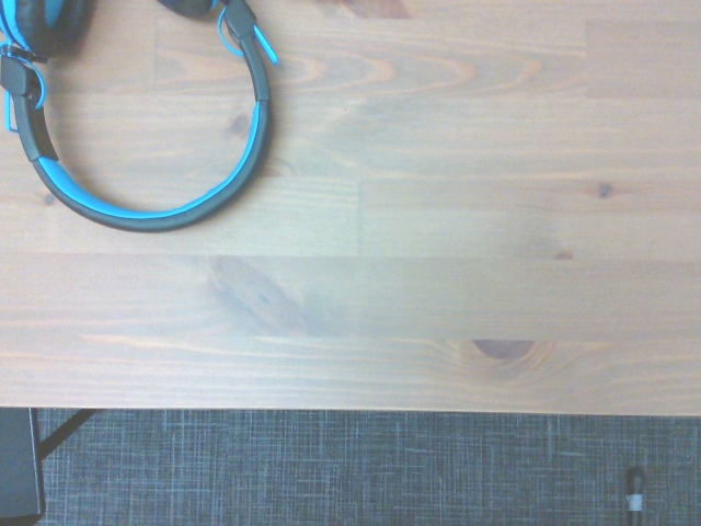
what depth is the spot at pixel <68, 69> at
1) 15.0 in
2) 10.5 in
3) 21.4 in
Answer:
1) 15.0 in
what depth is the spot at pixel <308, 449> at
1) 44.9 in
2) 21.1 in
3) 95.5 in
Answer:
1) 44.9 in
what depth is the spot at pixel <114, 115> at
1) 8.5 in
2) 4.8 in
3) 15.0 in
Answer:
3) 15.0 in
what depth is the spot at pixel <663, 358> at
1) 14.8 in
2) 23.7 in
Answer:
1) 14.8 in
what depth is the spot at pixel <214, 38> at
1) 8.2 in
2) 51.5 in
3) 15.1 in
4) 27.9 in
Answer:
3) 15.1 in
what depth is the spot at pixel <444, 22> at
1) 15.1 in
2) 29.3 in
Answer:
1) 15.1 in
